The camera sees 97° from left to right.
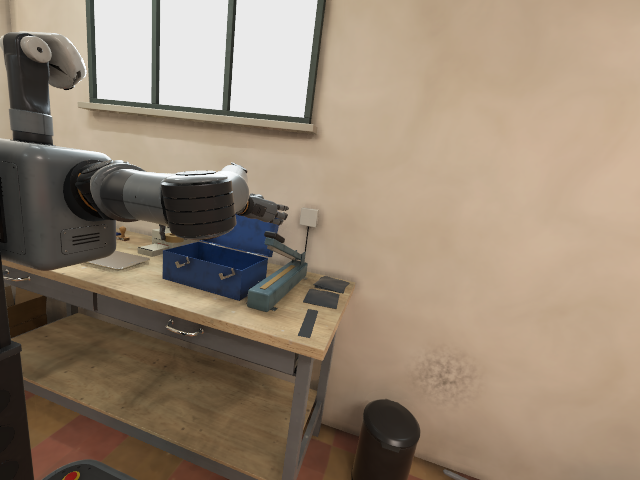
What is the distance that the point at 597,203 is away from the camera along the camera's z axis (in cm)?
109.5

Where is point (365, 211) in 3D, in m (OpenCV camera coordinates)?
(0.216, -0.135, 1.337)

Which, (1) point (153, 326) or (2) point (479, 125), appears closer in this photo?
(1) point (153, 326)

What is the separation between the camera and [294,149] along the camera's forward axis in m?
1.375

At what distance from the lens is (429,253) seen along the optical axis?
4.245 ft

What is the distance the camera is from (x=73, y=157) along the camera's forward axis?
0.561 meters

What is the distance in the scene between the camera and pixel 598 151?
1066 mm

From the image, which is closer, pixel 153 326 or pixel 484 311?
pixel 153 326

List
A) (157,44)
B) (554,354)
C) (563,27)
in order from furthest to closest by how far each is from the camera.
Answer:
1. (157,44)
2. (554,354)
3. (563,27)

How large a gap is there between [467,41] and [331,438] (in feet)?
6.485

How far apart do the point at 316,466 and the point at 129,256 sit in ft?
4.380

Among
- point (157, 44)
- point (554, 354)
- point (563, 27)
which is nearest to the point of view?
point (563, 27)

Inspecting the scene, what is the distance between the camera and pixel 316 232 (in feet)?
4.663

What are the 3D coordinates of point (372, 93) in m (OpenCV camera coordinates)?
(0.230, -0.642, 1.238)

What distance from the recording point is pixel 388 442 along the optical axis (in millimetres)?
1146

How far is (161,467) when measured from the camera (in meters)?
1.274

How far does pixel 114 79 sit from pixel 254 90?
34.08 inches

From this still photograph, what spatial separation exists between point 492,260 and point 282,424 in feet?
3.918

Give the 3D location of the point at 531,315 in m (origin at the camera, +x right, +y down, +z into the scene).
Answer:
(0.919, 0.328, 1.227)

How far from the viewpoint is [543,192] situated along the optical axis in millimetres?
1135

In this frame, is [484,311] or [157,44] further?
[157,44]

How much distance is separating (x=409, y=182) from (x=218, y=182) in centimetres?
104.7

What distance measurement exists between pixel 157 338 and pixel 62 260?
4.928ft
